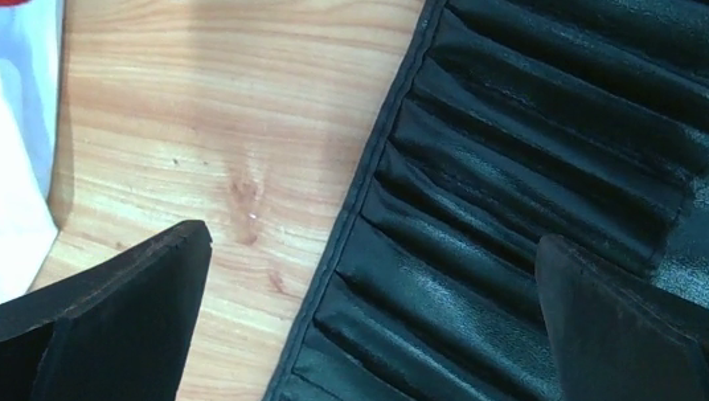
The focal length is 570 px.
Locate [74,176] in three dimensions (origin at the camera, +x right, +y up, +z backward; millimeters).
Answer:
(-119, 10, -246)

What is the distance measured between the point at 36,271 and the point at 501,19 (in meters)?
0.232

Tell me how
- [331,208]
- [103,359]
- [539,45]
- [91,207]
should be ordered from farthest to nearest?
[91,207] > [331,208] > [539,45] > [103,359]

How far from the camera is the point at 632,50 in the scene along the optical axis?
14.7cm

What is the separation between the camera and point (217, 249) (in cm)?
22.4

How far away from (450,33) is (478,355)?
0.338 feet

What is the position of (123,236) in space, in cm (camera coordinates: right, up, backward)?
(-9.6, -1.5, -24.3)

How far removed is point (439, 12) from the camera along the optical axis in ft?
0.549

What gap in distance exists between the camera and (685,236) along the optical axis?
15.3 centimetres

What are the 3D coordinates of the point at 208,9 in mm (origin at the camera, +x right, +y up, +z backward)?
(-52, 67, -200)

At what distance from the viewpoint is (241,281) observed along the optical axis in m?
0.224

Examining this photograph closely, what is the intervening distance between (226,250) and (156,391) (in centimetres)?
10.6

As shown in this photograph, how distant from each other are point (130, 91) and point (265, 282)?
0.298 ft

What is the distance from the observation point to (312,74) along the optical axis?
190 mm

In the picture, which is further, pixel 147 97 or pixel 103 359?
pixel 147 97

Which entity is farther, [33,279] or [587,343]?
[33,279]

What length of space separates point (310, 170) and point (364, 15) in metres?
0.056

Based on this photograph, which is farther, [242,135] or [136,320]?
[242,135]

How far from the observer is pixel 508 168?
16.8 cm

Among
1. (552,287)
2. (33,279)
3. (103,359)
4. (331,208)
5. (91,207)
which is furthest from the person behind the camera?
(33,279)

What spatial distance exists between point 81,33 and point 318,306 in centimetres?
14.2

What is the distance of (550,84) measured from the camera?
0.158 meters

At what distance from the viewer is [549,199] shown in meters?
0.166
